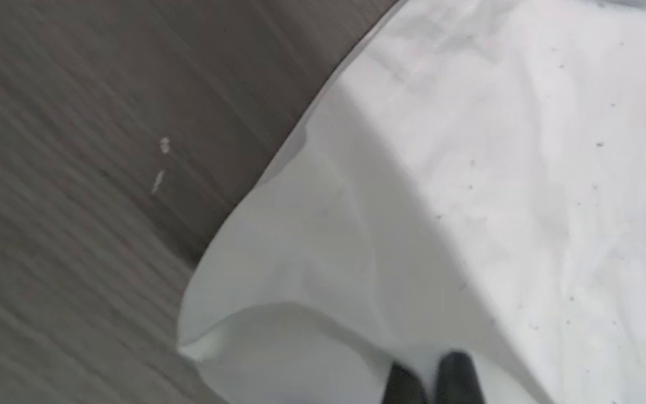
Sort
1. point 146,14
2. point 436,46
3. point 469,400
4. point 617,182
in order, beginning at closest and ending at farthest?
point 469,400 → point 146,14 → point 436,46 → point 617,182

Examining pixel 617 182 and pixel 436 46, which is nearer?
pixel 436 46

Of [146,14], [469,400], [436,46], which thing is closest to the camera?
[469,400]

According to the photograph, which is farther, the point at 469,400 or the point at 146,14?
the point at 146,14

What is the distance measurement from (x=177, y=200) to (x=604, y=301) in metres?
0.243

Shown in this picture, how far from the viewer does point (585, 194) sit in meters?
0.292

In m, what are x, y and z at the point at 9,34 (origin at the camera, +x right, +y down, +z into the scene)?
(-0.088, -0.046, 0.169)

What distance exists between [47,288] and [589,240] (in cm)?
25.4

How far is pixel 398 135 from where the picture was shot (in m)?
0.233

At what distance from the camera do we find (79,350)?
0.189m

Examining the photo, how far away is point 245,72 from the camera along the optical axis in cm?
20.3

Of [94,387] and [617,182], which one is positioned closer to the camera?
[94,387]

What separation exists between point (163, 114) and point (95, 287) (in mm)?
52

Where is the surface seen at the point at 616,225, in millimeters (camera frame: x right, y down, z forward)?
(172, 13, 307)

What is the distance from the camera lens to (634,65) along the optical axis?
289 mm

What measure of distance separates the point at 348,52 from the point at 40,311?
128 millimetres

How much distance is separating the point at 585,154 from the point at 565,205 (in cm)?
3.0

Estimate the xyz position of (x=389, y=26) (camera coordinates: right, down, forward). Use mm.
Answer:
(29, -70, 227)

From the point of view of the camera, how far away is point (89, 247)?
187 millimetres

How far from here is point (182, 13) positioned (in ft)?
0.623

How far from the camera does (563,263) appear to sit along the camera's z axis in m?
0.288

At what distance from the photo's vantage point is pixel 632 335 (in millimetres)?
324

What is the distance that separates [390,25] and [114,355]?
0.147 meters
